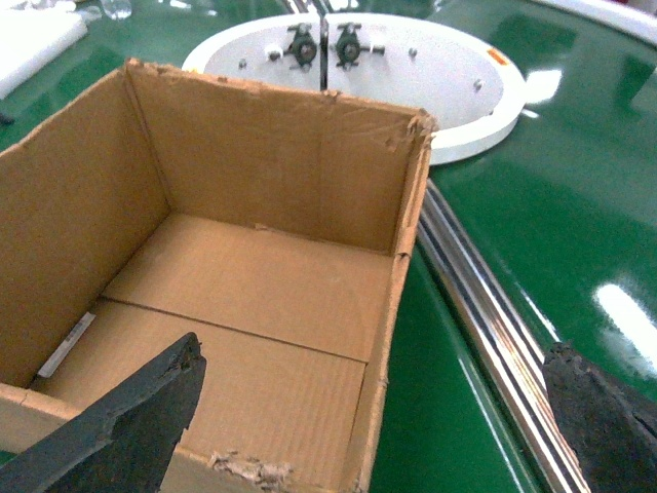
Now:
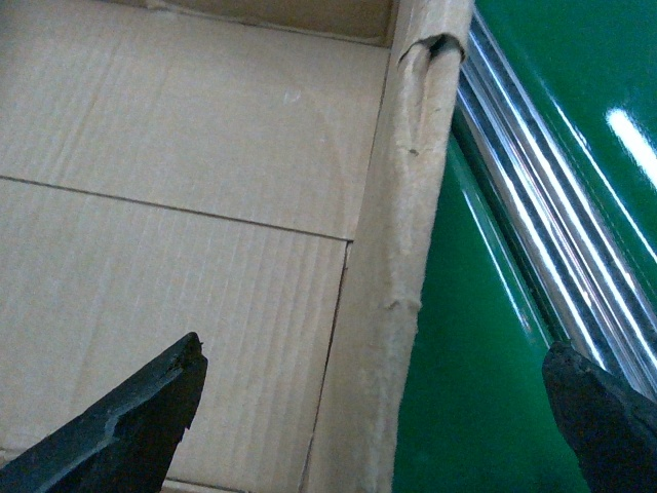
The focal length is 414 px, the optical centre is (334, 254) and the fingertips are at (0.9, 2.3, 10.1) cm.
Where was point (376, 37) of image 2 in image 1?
[385, 251]
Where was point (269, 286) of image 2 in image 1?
[316, 387]
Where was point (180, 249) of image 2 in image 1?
[262, 361]
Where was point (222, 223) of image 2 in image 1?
[288, 347]
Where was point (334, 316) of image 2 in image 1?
[355, 409]
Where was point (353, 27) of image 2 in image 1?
[372, 245]
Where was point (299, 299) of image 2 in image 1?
[334, 396]
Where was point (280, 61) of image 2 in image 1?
[329, 260]
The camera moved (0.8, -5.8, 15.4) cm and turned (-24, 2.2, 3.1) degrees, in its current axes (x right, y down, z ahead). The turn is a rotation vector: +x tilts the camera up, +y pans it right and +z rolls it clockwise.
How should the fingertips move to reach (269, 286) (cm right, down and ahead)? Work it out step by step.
Match in image 1: (316, 387)
Lens distortion: small
Corrected for the turn = (316, 387) rotated by (24, -2.2, -3.1) degrees = (303, 210)
Parallax in y = 210 - 286 = -76 px
Pixels from centre = 210 - 254 = -44 px
Depth = (focal length × move down - pixels from centre × move ahead) / parallax = (414 × (-5.8) - (-44) × 15.4) / (-76) = (-2401.2 - (-677.6)) / (-76) = -1723.6 / (-76) = 22.7 cm
Right of the camera = (x - centre x) × depth / focal length = (269 - 334) × 22.7 / 414 = -3.6 cm
Down from the camera = (y - centre y) × depth / focal length = (286 - 254) × 22.7 / 414 = 1.8 cm
From the fingertips = (right, down, depth) - fingertips = (-3.6, 1.8, 22.7) - (0.9, 2.3, 10.1) = (-4.5, -0.5, 12.6) cm
Would the fingertips close on that exact spot? no
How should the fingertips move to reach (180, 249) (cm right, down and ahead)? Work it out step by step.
Match in image 1: (262, 361)
Lens distortion: small
Corrected for the turn = (262, 361) rotated by (24, -2.2, -3.1) degrees = (248, 189)
Parallax in x = 248 - 180 = 68 px
Pixels from centre = 248 - 334 = -86 px
Depth = (focal length × move right - pixels from centre × move ahead) / parallax = (414 × 0.8 - (-86) × 15.4) / 68 = (331.2 - (-1324.4)) / 68 = 1655.6 / 68 = 24.3 cm
Right of the camera = (x - centre x) × depth / focal length = (180 - 334) × 24.3 / 414 = -9.0 cm
Down from the camera = (y - centre y) × depth / focal length = (249 - 254) × 24.3 / 414 = -0.3 cm
From the fingertips = (right, down, depth) - fingertips = (-9.0, -0.3, 24.3) - (0.9, 2.3, 10.1) = (-9.9, -2.6, 14.2) cm
Would the fingertips close on that exact spot? no
